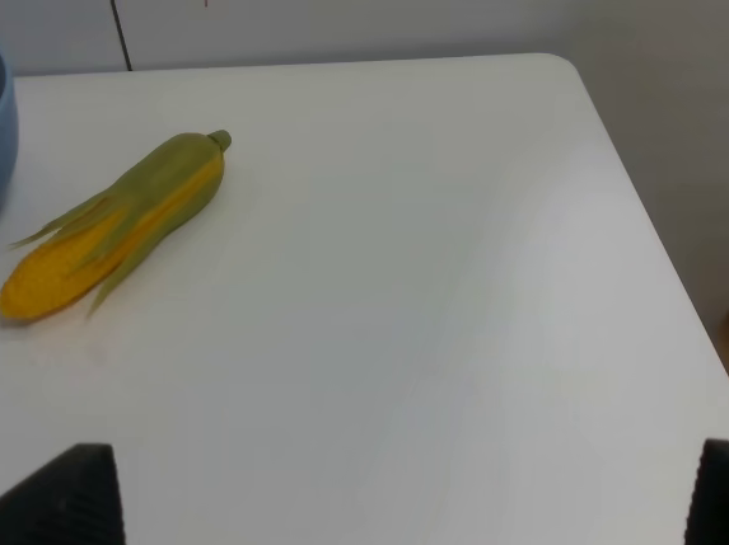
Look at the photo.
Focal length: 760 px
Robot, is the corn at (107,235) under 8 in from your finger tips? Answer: No
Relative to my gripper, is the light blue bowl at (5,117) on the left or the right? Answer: Left
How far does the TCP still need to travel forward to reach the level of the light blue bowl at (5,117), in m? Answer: Approximately 0.378 m
